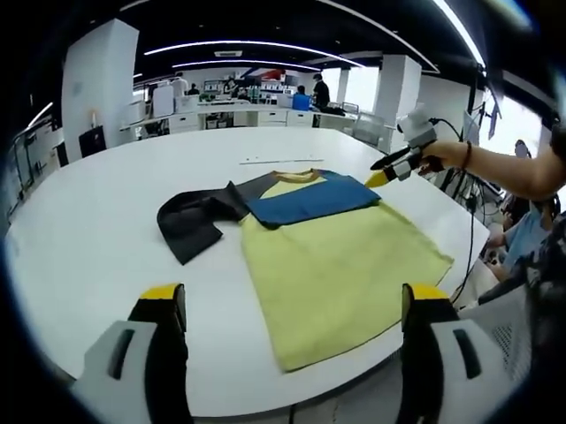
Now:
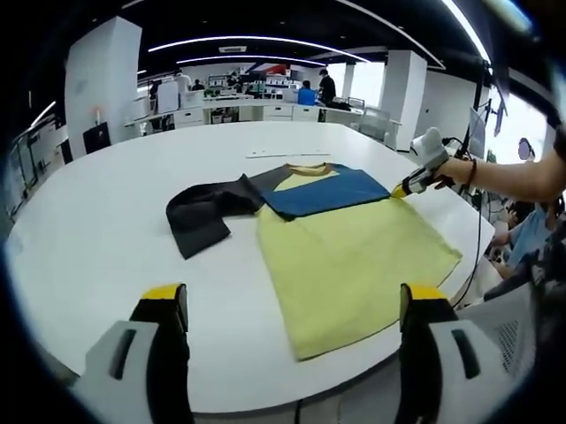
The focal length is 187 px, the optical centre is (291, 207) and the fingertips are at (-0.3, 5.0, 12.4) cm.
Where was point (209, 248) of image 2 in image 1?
[203, 252]
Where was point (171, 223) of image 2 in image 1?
[162, 230]
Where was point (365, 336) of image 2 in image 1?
[351, 347]
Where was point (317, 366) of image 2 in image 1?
[304, 376]
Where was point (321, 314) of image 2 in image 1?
[307, 325]
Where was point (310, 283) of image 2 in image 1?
[296, 292]
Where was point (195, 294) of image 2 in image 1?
[188, 299]
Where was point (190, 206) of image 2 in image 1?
[179, 213]
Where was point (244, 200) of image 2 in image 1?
[229, 209]
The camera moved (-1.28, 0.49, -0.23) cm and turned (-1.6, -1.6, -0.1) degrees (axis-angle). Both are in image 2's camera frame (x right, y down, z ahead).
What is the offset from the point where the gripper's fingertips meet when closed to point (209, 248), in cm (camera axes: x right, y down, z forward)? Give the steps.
Same point in image 1: (203, 252)
Lens distortion: small
Without the rotation = (203, 252) rotated by (1.6, 1.6, 0.1) degrees = (210, 246)
Disparity in y = 246 − 248 = -2 px, too small to triangulate
Depth by eye ≈ 26.8 cm
Right of the camera ≈ -12.8 cm
Down from the camera ≈ 6.3 cm
From the fingertips = (right, down, depth) − fingertips = (-12.8, 6.3, 26.8) − (-0.3, 5.0, 12.4) = (-12.5, 1.3, 14.4) cm
Between the fingers? no
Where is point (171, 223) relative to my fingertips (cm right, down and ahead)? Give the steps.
Same point in image 1: (162, 230)
Lens distortion: too large to triangulate
Depth by eye ≈ 27.4 cm
Right of the camera ≈ -20.8 cm
Down from the camera ≈ 2.6 cm
From the fingertips = (right, down, depth) − fingertips = (-20.8, 2.6, 27.4) − (-0.3, 5.0, 12.4) = (-20.5, -2.4, 15.0) cm
Between the fingers? no
